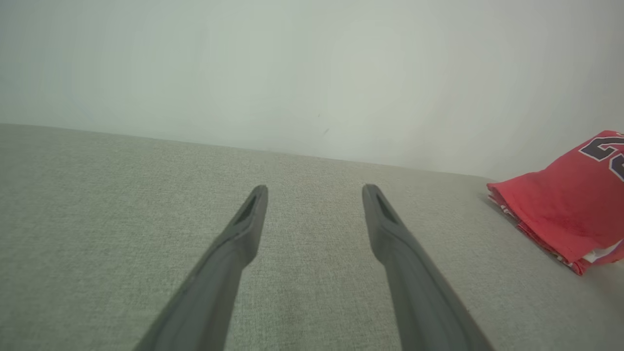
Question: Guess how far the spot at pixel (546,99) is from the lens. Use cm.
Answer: 62.9 cm.

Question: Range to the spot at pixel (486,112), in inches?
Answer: 23.7 in, roughly.

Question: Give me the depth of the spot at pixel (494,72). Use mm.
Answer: About 545 mm.

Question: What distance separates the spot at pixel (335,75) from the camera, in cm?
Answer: Somewhere near 46.5 cm.

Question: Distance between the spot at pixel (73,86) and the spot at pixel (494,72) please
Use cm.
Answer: Around 86.3 cm.

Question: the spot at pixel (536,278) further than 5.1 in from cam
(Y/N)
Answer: Y.

